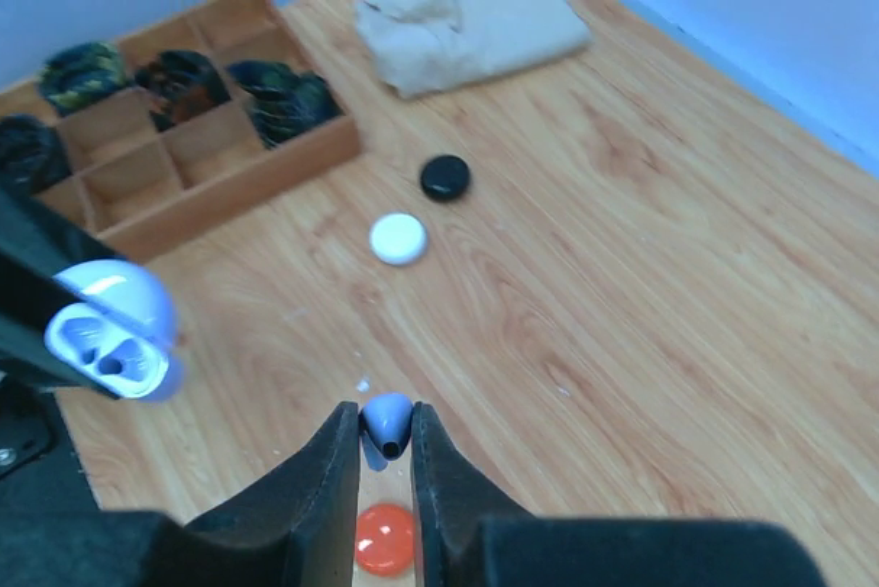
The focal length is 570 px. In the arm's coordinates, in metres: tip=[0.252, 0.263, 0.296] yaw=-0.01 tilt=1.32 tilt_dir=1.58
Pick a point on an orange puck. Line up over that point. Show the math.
Orange puck: pixel (384, 551)
Spot straight below the gripper: (387, 418)
Error right in the picture ≈ -0.034 m
Error up in the picture ≈ -0.006 m
Picture right, in the arm's axes = (cos(yaw), sin(yaw)) = (cos(-0.01), sin(-0.01)) = (1.000, -0.010)
Picture up, in the arm's axes = (-sin(yaw), cos(yaw)) = (0.010, 1.000)
Move = error right · picture right + error up · picture up = -0.034 · (1.000, -0.010) + (-0.006) · (0.010, 1.000) = (-0.034, -0.006) m
Goal = tip + move = (0.252, 0.263) + (-0.034, -0.006) = (0.218, 0.257) m
Length of the move = √((-0.034)² + (-0.006)²) = 0.035 m
Lined up already (within 0.02 m)? 0.035 ≥ 0.02, so no
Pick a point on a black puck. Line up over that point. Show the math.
Black puck: pixel (446, 174)
Spot straight below the gripper: (387, 418)
Error right in the picture ≈ 0.017 m
Error up in the picture ≈ 0.323 m
Picture right, in the arm's axes = (cos(yaw), sin(yaw)) = (cos(-0.01), sin(-0.01)) = (1.000, -0.010)
Picture up, in the arm's axes = (-sin(yaw), cos(yaw)) = (0.010, 1.000)
Move = error right · picture right + error up · picture up = 0.017 · (1.000, -0.010) + 0.323 · (0.010, 1.000) = (0.020, 0.323) m
Goal = tip + move = (0.252, 0.263) + (0.020, 0.323) = (0.272, 0.586) m
Length of the move = √(0.020² + 0.323²) = 0.324 m
Lined up already (within 0.02 m)? 0.324 ≥ 0.02, so no
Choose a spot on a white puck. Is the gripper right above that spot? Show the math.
White puck: pixel (397, 235)
Spot straight below the gripper: (387, 418)
Error right in the picture ≈ -0.029 m
Error up in the picture ≈ 0.257 m
Picture right, in the arm's axes = (cos(yaw), sin(yaw)) = (cos(-0.01), sin(-0.01)) = (1.000, -0.010)
Picture up, in the arm's axes = (-sin(yaw), cos(yaw)) = (0.010, 1.000)
Move = error right · picture right + error up · picture up = -0.029 · (1.000, -0.010) + 0.257 · (0.010, 1.000) = (-0.026, 0.257) m
Goal = tip + move = (0.252, 0.263) + (-0.026, 0.257) = (0.226, 0.520) m
Length of the move = √((-0.026)² + 0.257²) = 0.258 m
Lined up (within 0.02 m)? 0.258 ≥ 0.02, so no
